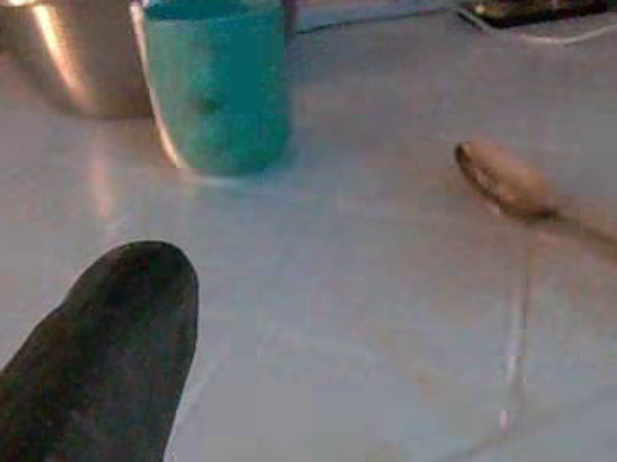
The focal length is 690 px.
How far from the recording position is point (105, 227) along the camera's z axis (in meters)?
0.36

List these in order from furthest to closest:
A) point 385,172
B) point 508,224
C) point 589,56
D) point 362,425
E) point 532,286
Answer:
point 589,56
point 385,172
point 508,224
point 532,286
point 362,425

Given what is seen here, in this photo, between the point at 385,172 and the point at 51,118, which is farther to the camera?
the point at 51,118

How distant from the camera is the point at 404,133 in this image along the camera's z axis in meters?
0.44

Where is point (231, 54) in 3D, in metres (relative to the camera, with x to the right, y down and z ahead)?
(-0.038, -0.088, 0.348)

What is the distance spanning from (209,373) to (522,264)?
14.1 cm

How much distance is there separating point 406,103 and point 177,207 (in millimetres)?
194

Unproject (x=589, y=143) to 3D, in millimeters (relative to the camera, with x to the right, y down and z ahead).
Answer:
(171, -53, 404)

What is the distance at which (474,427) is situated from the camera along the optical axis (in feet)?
0.71

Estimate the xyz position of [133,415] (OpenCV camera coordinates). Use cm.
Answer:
(-1.9, 2.1, 7.7)

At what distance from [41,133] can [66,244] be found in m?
0.18

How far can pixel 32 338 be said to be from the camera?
0.08 meters

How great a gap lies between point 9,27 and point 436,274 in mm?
360

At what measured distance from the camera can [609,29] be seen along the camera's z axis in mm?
631

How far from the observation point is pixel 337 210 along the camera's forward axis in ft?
1.16

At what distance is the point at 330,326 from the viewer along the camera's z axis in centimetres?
27.0

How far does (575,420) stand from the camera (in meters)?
0.21

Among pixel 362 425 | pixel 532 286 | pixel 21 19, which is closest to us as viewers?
pixel 362 425

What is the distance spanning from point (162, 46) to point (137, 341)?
0.987 feet

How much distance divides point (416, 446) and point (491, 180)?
164 mm

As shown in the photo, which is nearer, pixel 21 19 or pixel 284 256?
pixel 284 256

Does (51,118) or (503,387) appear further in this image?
(51,118)

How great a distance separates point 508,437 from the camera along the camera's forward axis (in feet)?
0.69
